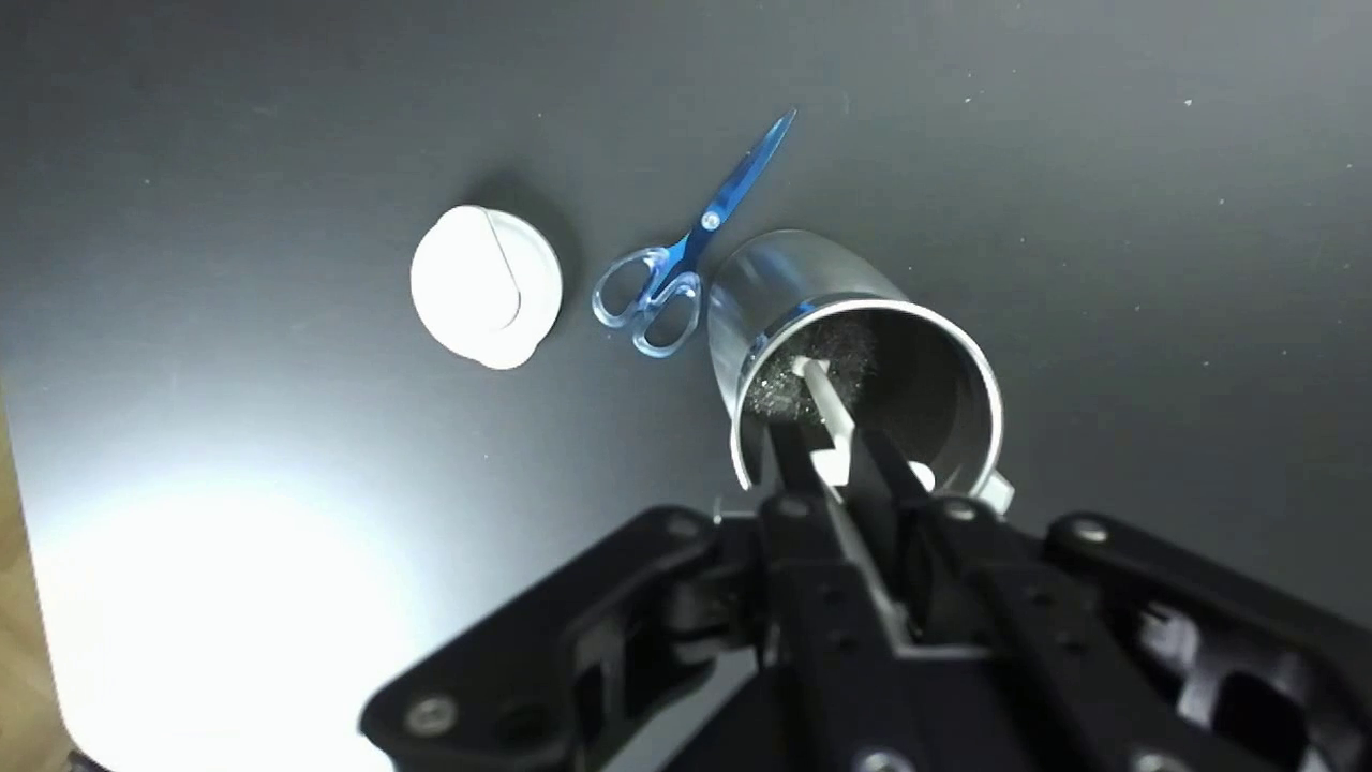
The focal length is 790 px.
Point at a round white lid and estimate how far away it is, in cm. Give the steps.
Position in the image: (483, 269)
Edge pixels: (414, 256), (556, 313)
Size in pixels = √((556 - 414)² + (313 - 256)²) = 153 px
Real size ≈ 8.7 cm
Depth = focal length · real size / size in pixels = 790 · 8.7 / 153 = 44.9 cm
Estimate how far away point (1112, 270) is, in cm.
46.3
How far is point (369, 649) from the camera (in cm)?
53.8
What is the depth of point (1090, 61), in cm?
43.2
